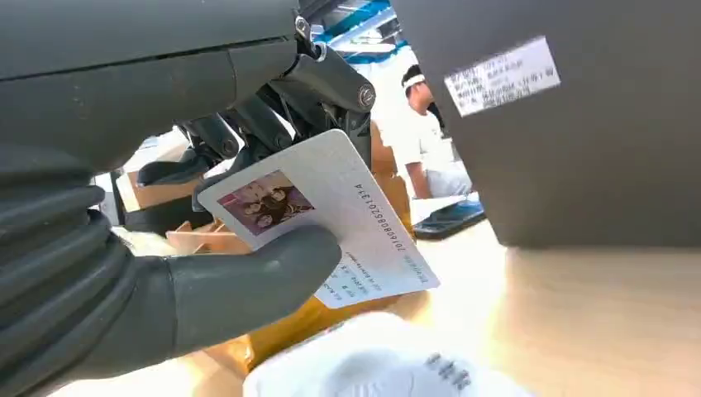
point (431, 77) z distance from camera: 24.2 centimeters
